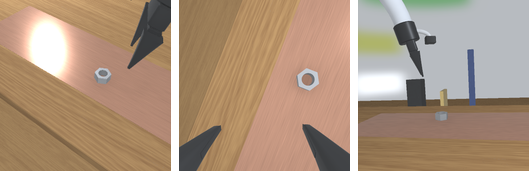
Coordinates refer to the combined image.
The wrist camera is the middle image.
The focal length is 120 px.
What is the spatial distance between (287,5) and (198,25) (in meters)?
1.111

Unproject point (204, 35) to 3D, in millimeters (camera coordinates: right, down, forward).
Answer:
(-530, -444, 1084)

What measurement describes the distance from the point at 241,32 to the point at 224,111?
0.602 feet

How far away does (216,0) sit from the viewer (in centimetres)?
107.5

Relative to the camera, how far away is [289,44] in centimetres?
25.6

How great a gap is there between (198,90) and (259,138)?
996mm

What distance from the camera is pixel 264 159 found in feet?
0.847

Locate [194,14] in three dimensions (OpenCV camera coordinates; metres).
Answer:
(-0.628, -0.637, 1.105)

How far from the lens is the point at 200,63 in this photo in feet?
3.553

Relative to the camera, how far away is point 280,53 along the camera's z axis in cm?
25.9

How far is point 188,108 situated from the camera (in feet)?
3.575

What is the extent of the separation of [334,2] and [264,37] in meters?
0.161

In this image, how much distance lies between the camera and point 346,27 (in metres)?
0.238

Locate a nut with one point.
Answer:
(313, 77)

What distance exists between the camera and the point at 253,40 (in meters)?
0.270
